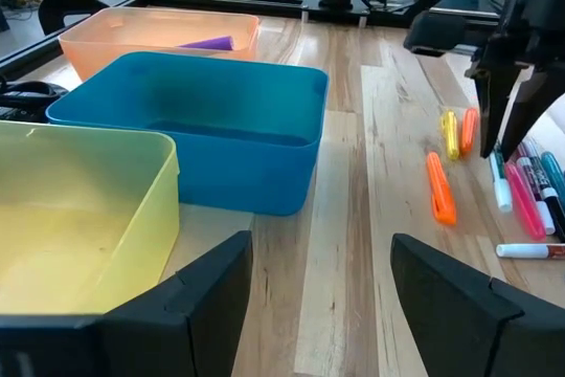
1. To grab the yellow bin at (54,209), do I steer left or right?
left
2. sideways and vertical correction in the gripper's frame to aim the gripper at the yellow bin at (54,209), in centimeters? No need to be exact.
19 centimetres to the left / 4 centimetres down
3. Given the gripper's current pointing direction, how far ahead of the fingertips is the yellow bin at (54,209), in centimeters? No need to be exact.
13 centimetres
